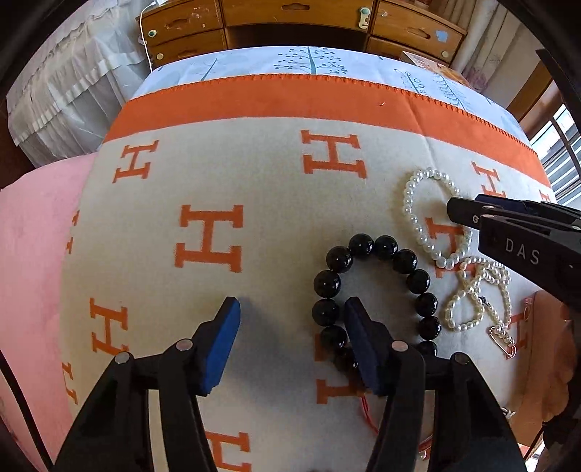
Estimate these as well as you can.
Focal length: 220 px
Okay, how far behind the spot at pixel 297,384 does the spot at pixel 392,151 sit, in cm? Return JSON. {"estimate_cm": 4.4}
What's the distance to the spot at pixel 310,401 from the camera position, in cm? Return JSON. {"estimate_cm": 10.6}
When you look at this photo, can you tell me which of the two, the spot at pixel 403,127 or the spot at pixel 280,227, is positioned farther away from the camera that took it? Return JSON. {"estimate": "spot at pixel 403,127"}
Work out whether the spot at pixel 191,178 or the spot at pixel 180,316 is the more distant one. Return JSON. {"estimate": "spot at pixel 191,178"}
Can you measure the spot at pixel 180,316 to the spot at pixel 297,384, in cm? Return JSON. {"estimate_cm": 8.0}
